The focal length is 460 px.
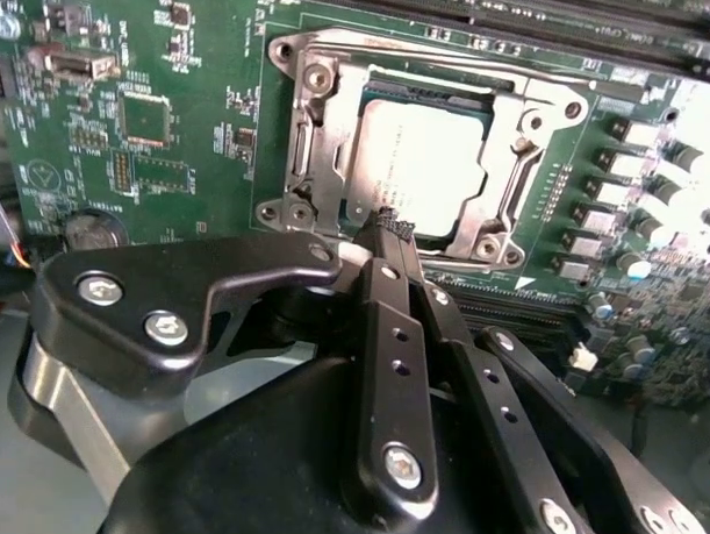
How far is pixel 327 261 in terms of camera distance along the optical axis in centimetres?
10.9

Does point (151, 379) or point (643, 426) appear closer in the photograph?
point (151, 379)

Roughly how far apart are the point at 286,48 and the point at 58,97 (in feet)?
0.264

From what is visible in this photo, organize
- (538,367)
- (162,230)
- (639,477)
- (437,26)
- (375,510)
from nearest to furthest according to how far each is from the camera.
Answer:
(375,510) → (639,477) → (538,367) → (437,26) → (162,230)

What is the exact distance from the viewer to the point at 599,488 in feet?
0.283

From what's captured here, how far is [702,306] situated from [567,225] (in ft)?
0.236

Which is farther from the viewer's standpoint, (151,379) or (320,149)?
(320,149)

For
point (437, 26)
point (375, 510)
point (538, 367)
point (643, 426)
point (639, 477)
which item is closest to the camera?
point (375, 510)

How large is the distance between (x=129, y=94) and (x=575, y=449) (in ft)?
0.539

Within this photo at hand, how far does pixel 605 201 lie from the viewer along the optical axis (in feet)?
0.516

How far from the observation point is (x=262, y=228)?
17.6 cm

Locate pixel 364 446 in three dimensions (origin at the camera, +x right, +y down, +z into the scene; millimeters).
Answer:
(1, 25, 64)

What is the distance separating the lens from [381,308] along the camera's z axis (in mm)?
98

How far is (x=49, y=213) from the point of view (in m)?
0.177

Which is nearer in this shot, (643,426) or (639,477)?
(639,477)

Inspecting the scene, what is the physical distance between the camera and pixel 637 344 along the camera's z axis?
0.630 feet

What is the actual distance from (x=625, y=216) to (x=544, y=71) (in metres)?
0.063

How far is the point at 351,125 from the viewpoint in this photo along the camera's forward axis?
5.79 inches

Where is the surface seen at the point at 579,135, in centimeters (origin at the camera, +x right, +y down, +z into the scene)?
(7.5, -4.4, 15.3)

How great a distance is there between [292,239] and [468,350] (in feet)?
0.157

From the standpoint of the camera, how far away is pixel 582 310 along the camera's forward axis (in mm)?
184

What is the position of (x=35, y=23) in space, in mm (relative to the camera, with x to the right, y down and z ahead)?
(-100, -76, 142)

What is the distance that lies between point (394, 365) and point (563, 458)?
4.4 cm
